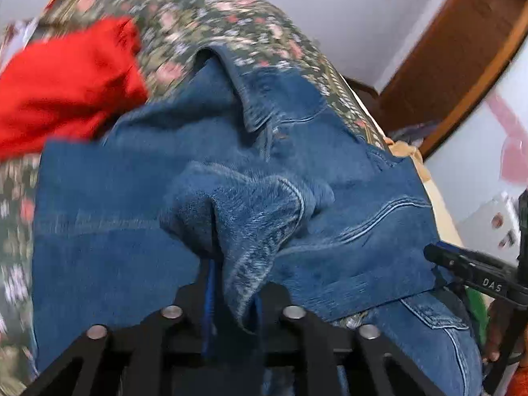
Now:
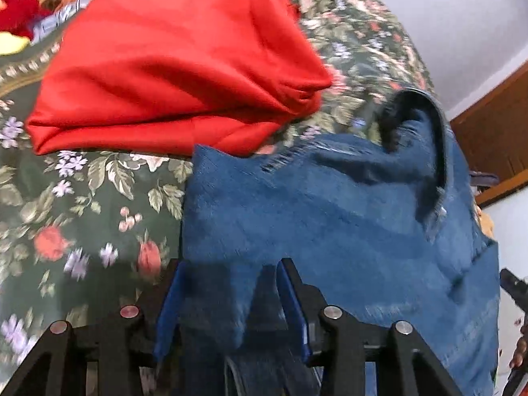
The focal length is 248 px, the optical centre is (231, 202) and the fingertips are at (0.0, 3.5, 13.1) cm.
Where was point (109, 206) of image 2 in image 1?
[8, 189]
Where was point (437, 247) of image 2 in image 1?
[287, 164]
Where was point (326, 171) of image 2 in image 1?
[133, 130]
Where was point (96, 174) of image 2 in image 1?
[3, 174]
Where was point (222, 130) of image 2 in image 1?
[69, 130]
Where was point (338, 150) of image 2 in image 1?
[138, 113]
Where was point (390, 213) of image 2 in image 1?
[201, 145]
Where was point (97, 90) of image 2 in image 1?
[4, 126]
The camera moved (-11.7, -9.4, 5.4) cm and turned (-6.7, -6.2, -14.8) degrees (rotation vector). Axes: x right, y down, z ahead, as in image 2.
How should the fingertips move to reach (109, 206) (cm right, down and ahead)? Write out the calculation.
In image 1: (8, 189)
Lens distortion: too large to triangulate
Depth by eye ~ 13.9 cm
Right of the camera ~ -7.5 cm
Down from the camera ~ 0.2 cm
From the fingertips = (right, down, depth) - fingertips = (-7.5, 0.2, 13.9) - (0.0, 3.5, 13.1) = (-7.5, -3.3, 0.8) cm
Is that point where the fingertips would close? no
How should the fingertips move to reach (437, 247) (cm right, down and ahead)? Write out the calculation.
In image 1: (287, 164)
Lens distortion: too large to triangulate
Depth by eye ~ 18.2 cm
Right of the camera ~ 20.9 cm
Down from the camera ~ 4.5 cm
From the fingertips = (right, down, depth) - fingertips = (20.9, 4.5, 18.2) - (0.0, 3.5, 13.1) = (20.9, 1.0, 5.1) cm
Is that point where the fingertips would close? no
